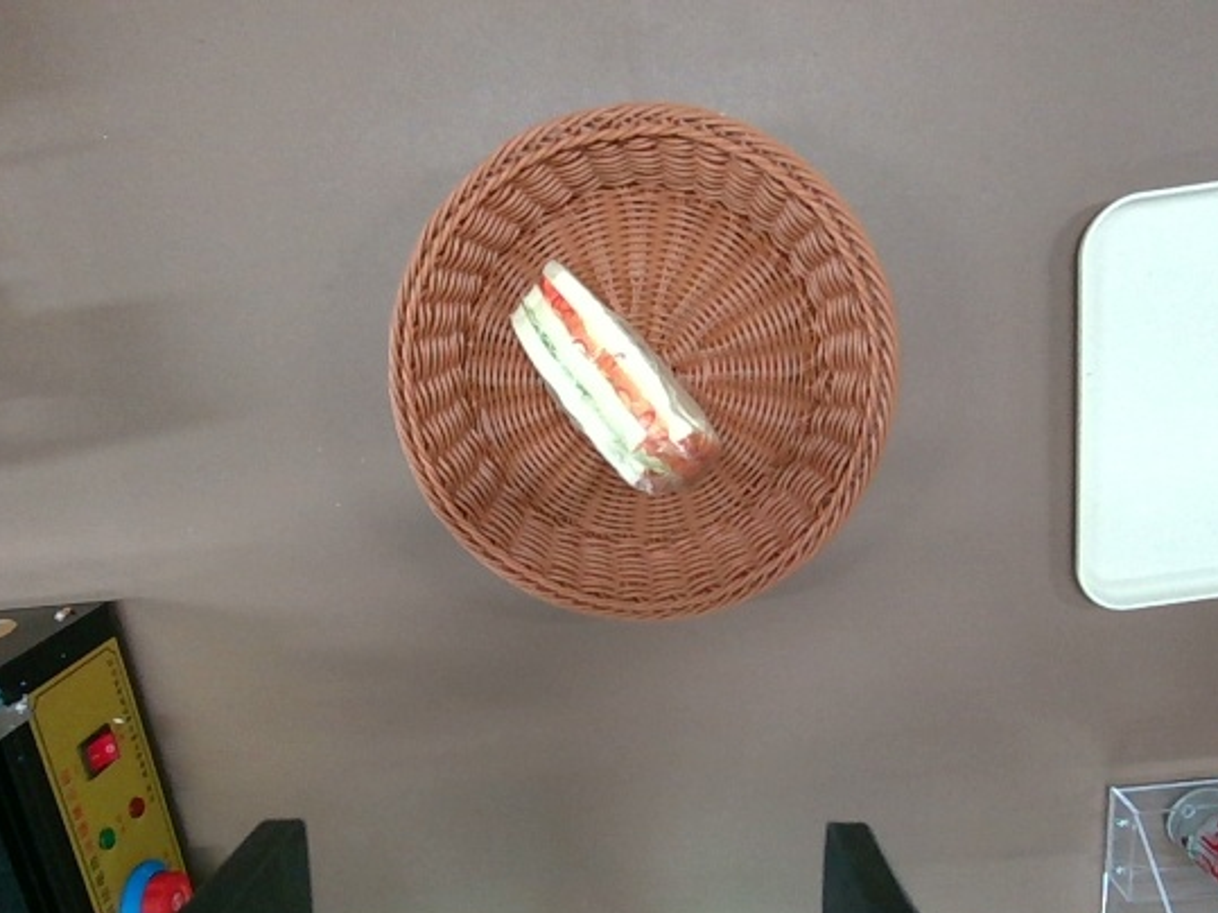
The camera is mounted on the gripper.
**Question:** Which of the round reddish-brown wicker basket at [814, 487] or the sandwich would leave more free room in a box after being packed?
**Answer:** the sandwich

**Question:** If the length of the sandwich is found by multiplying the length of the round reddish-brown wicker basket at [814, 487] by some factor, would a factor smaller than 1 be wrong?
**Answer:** no

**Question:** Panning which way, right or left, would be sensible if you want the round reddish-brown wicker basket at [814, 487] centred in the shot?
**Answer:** right

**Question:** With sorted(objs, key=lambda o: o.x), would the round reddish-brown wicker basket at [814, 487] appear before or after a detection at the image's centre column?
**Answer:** after

